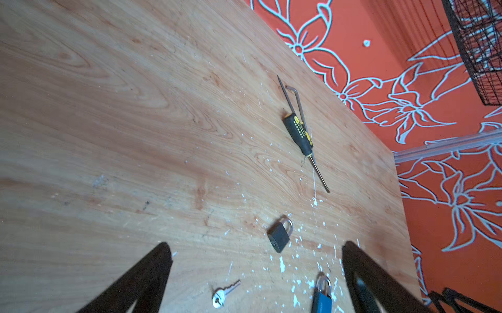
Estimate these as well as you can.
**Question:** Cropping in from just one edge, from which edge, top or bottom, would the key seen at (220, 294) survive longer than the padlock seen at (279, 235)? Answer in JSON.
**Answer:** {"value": "top"}

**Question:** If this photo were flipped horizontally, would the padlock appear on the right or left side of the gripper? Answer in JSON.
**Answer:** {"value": "left"}

